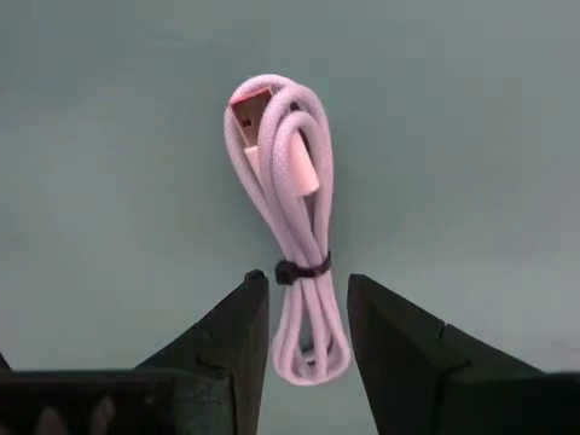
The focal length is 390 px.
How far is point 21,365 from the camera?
17.2 centimetres

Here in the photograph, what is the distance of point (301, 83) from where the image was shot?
108 mm

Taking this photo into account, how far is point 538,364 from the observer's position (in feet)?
0.52

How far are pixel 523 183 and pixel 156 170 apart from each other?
0.370 feet

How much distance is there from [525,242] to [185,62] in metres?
0.12

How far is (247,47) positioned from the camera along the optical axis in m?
0.10

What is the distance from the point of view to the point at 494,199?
0.402ft

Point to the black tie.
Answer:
(303, 268)

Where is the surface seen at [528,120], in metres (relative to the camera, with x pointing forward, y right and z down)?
(0.110, 0.066, -0.027)

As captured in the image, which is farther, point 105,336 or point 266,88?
point 105,336

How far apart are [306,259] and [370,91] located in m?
0.05

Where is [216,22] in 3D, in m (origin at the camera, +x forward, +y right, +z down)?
(0.102, -0.019, -0.051)

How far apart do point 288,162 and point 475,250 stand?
0.07 m

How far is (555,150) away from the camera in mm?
114

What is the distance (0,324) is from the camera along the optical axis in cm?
16.0

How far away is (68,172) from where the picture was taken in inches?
4.91

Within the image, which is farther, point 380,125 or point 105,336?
point 105,336

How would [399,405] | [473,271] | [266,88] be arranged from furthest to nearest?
[473,271] > [266,88] > [399,405]
